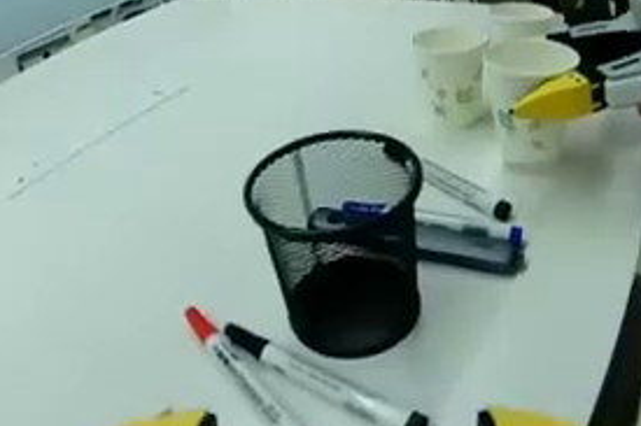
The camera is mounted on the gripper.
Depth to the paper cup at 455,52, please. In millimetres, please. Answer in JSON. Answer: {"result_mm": 406}
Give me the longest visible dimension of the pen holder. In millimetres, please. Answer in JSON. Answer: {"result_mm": 126}
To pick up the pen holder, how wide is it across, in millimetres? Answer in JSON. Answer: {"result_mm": 71}
